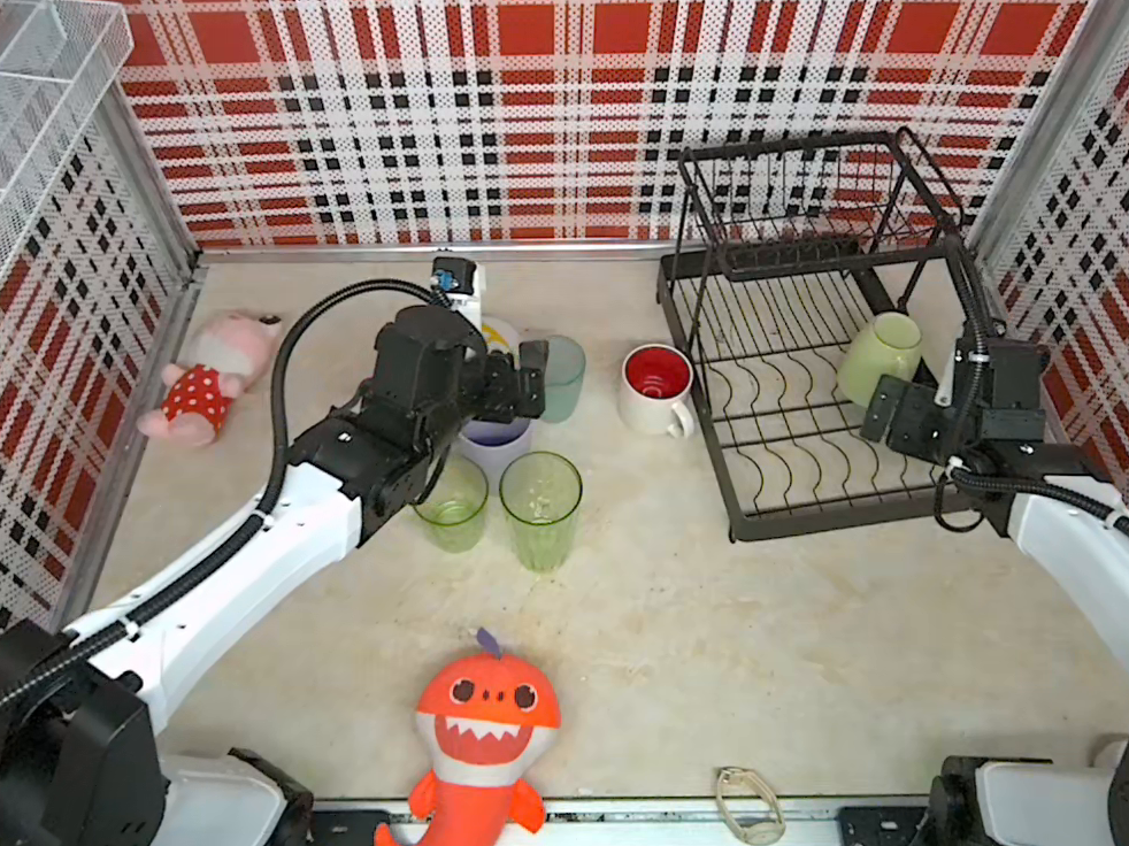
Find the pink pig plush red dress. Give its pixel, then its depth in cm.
(200, 392), 100.3 cm
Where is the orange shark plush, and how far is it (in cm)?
(483, 720), 75.5 cm
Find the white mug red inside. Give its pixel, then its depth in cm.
(658, 379), 106.6 cm
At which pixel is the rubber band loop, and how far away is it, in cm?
(758, 835), 74.4 cm
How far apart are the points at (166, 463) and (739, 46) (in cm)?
85.4
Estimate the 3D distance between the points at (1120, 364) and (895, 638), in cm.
42.7
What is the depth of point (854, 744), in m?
0.825
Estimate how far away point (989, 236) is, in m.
1.219
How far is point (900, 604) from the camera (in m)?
0.904
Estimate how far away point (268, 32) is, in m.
1.003
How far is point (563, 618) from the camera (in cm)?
89.0
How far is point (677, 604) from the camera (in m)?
0.905
